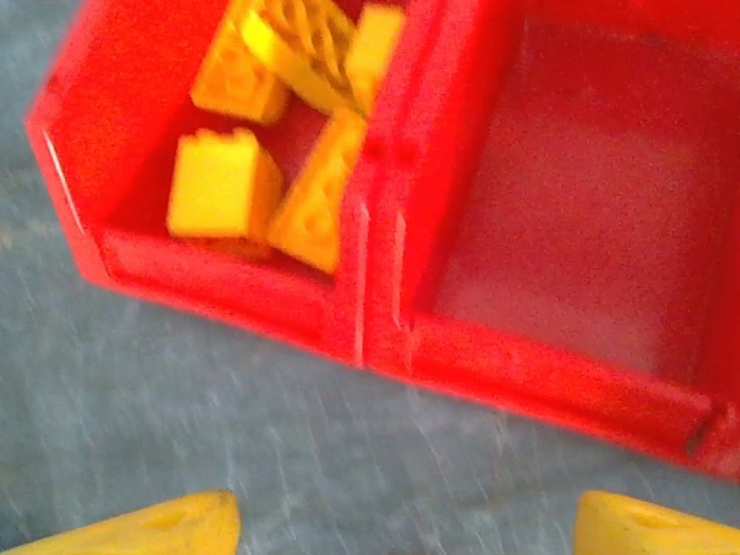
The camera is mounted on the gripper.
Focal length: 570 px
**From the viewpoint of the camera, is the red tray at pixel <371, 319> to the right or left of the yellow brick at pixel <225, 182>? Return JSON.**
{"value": "right"}

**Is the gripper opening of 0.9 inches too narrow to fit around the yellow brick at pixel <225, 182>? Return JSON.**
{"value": true}

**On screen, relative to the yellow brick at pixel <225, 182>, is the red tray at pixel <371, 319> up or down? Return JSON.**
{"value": "down"}

